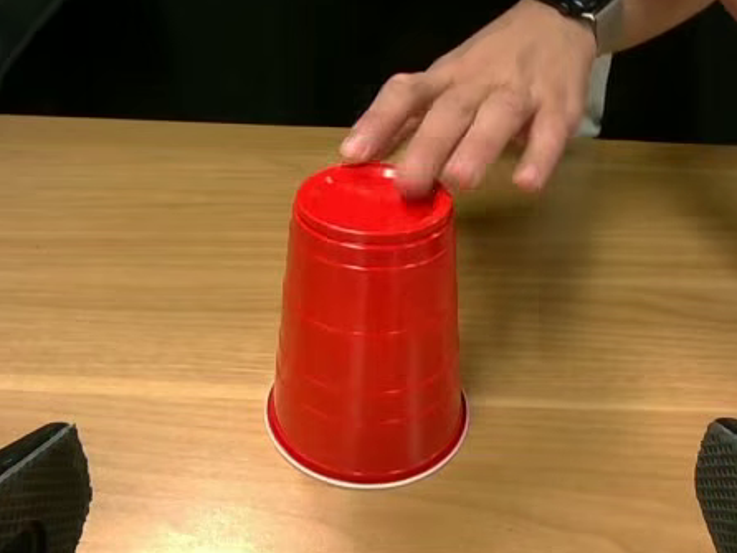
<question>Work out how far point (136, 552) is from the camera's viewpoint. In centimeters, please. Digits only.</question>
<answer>24.9</answer>
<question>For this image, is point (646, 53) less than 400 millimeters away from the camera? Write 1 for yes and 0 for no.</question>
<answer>0</answer>
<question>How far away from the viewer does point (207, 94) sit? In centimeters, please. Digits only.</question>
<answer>72.3</answer>
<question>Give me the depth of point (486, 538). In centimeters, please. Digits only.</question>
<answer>25.5</answer>
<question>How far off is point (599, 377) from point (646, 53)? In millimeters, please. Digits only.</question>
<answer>408</answer>
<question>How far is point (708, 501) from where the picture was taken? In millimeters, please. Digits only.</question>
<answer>80</answer>
